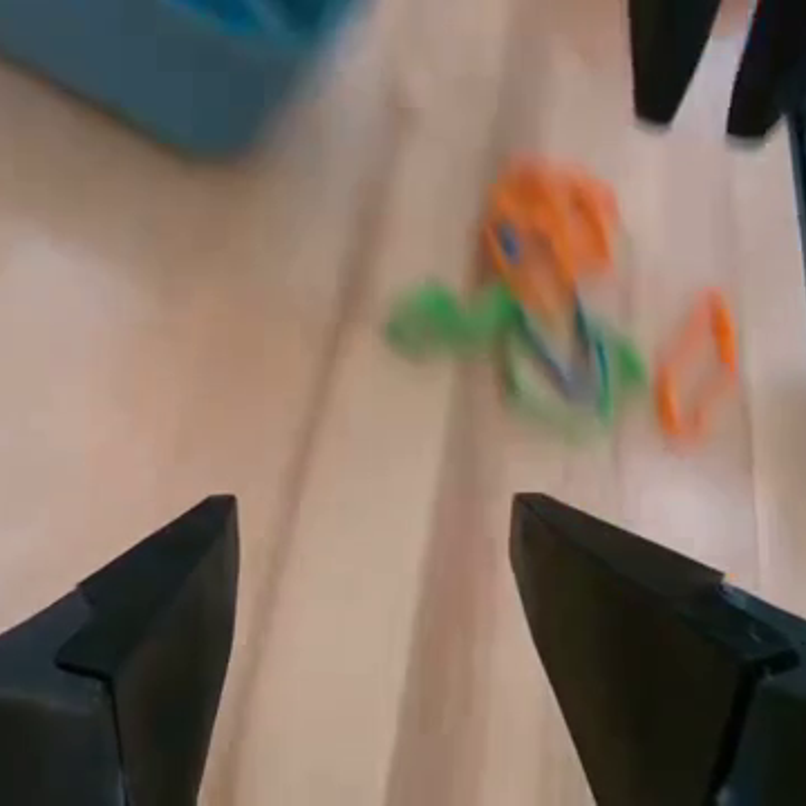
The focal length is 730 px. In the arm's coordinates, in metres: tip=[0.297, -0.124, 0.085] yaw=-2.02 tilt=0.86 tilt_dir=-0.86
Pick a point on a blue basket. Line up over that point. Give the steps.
Blue basket: at (193, 66)
Where the gripper would land: (196, 619)
Gap right in the image: about -0.023 m
Gap up in the image: about 0.137 m
Image right, in the arm's axes = (cos(yaw), sin(yaw)) = (cos(-2.02), sin(-2.02)) = (-0.434, -0.901)
Image up, in the arm's axes = (-sin(yaw), cos(yaw)) = (0.901, -0.434)
Move = gap right * image right + gap up * image up = -0.023 * (-0.434, -0.901) + 0.137 * (0.901, -0.434) = (0.133, -0.039) m
Target = tip + move = (0.297, -0.124) + (0.133, -0.039) = (0.430, -0.163) m
Distance to move = sqrt(0.133^2 + (-0.039)^2) = 0.139 m
Lined up before the move (within 0.02 m)? 0.139 >= 0.02, so no
